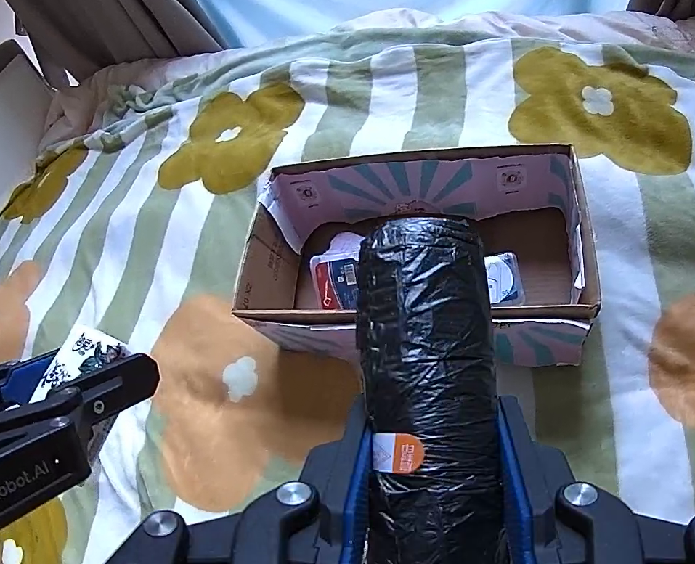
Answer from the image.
Operator: Camera distance of the surface at column 454, row 297?
A) 11.0 cm
B) 6.1 cm
C) 3.3 cm
Robot: A) 11.0 cm
Operator: Camera distance of the surface at column 672, row 39?
A) 52.0 cm
B) 23.7 cm
C) 10.8 cm
Robot: A) 52.0 cm
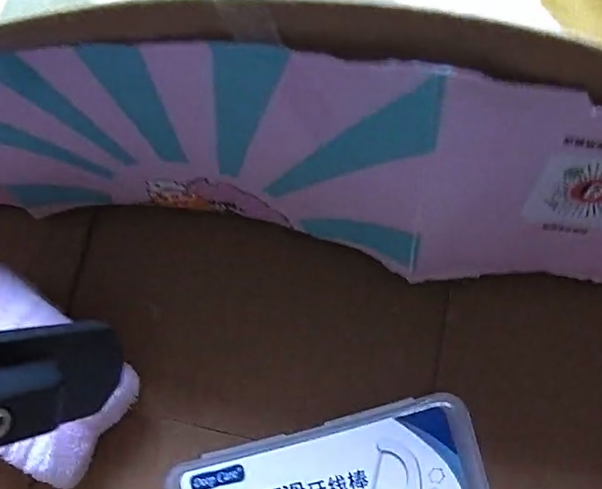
Operator: Camera distance of the surface at column 290, row 395?
A) 11.3 cm
B) 7.6 cm
C) 5.1 cm
D) 16.8 cm
Robot: D) 16.8 cm
Operator: Camera distance of the surface at column 289, row 68?
A) 24.4 cm
B) 17.4 cm
C) 12.4 cm
D) 8.8 cm
Robot: C) 12.4 cm
